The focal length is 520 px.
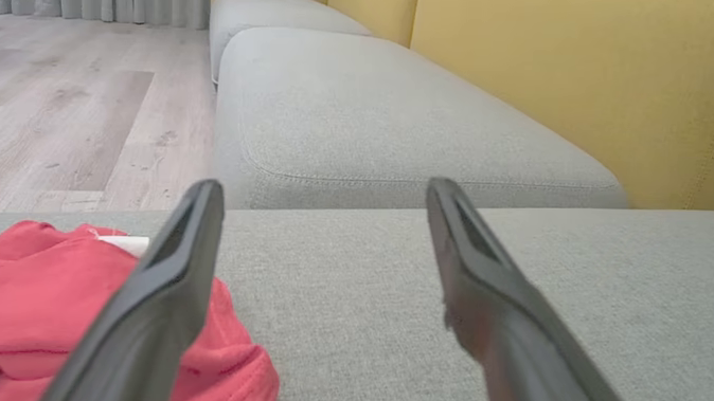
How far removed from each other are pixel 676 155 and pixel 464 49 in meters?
0.681

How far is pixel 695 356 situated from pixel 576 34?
2.481 feet

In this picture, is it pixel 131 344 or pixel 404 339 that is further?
pixel 404 339

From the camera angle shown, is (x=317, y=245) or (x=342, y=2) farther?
(x=342, y=2)

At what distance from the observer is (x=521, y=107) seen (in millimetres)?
1086

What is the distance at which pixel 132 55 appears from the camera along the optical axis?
2377 mm

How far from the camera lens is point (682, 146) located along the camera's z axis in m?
0.746

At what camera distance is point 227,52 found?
1.305m

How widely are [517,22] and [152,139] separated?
1.043 m

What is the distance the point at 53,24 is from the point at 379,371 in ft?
10.869

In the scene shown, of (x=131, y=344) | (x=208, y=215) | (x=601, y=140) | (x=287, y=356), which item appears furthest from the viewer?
(x=601, y=140)

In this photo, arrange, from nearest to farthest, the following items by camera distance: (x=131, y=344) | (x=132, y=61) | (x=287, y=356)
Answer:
(x=131, y=344) → (x=287, y=356) → (x=132, y=61)

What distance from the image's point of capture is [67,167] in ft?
4.077

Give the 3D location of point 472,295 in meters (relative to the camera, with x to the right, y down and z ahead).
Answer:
(0.018, 0.015, 0.086)

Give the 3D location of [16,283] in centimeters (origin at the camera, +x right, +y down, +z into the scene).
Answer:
(-14.1, 3.5, 20.7)

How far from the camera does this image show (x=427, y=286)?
345 mm

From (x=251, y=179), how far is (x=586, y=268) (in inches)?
14.84

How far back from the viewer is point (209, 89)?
204.9cm

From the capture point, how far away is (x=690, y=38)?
28.57 inches

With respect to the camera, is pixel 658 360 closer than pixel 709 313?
Yes

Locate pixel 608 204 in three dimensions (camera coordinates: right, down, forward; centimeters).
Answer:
(34.9, 0.5, 74.4)

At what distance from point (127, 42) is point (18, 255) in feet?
9.040

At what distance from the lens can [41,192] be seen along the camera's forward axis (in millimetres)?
1121
